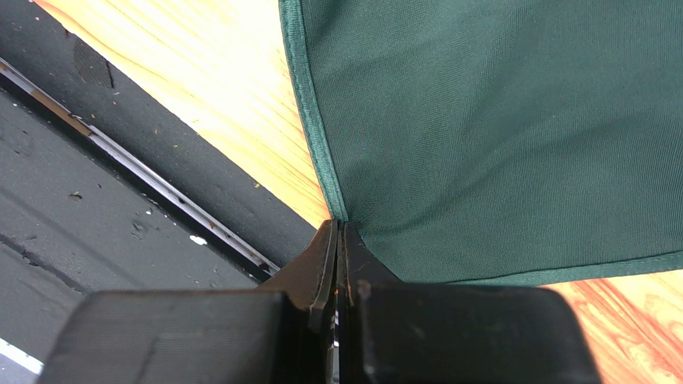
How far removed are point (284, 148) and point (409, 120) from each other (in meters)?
0.052

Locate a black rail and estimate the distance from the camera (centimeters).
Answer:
[120,208], 15.5 centimeters

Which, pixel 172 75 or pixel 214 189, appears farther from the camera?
pixel 214 189

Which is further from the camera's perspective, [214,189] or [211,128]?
[214,189]

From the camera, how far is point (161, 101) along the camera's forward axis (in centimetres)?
13.9

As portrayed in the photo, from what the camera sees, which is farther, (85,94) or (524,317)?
(85,94)

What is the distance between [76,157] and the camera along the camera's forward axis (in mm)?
148

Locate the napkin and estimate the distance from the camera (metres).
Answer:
(497, 128), 0.136 metres

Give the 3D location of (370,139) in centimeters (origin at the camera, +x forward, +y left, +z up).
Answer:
(13.9, -1.3, 2.1)

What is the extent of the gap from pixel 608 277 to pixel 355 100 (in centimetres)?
13.8

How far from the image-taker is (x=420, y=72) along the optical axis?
0.431 ft

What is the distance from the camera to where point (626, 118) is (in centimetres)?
13.3

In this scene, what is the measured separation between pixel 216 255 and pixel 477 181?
0.121 m

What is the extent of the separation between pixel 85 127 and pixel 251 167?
0.272 ft

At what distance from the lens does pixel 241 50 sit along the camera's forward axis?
5.19 inches

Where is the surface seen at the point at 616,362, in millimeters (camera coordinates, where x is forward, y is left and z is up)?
(168, -137, -85)

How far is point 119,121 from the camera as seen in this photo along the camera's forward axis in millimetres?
157

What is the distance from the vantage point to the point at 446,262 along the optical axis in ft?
0.509

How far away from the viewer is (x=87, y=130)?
0.514 ft
